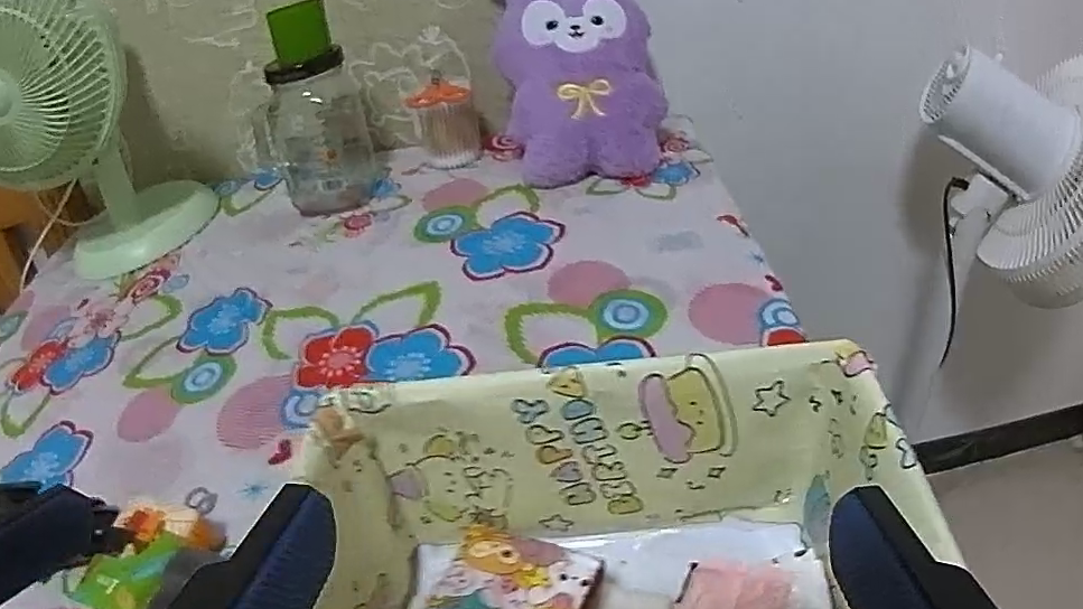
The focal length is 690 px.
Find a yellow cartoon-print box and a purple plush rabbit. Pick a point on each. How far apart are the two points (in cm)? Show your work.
Yellow cartoon-print box: pixel (632, 437), depth ≈ 24.5 cm
Purple plush rabbit: pixel (581, 67), depth ≈ 55.0 cm
Gap in the image plane ≈ 24.7 cm
Depth gap = 55.0 - 24.5 = 30.5 cm
Total distance = √(gap in the image plane² + depth gap²) = √(24.7² + 30.5²) = 39.2 cm
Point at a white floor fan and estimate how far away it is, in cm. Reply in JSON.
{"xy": [1057, 168], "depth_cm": 54.2}
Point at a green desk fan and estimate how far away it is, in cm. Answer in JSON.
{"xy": [27, 90], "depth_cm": 39.9}
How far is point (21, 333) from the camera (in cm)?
48.3
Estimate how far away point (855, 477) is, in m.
0.215
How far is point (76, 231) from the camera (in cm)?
65.3
